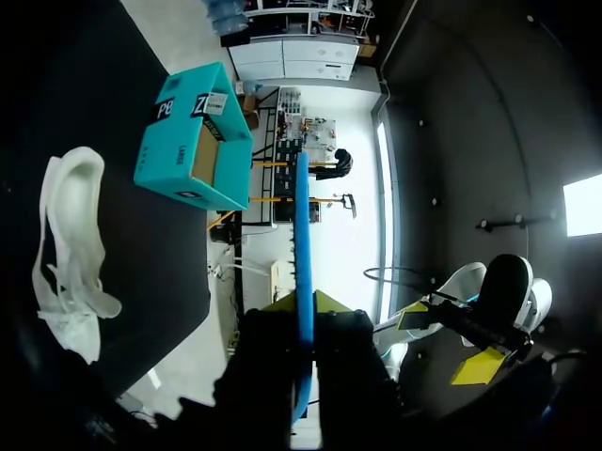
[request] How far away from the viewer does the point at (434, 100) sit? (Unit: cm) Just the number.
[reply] 241.9
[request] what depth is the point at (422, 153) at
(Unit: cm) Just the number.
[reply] 304.4
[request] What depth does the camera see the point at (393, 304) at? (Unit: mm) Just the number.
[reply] 2795
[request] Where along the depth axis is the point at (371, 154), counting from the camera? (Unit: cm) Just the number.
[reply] 343.2
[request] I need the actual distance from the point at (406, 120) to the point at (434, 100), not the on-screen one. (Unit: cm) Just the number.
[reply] 78.7
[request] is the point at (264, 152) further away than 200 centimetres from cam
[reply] yep
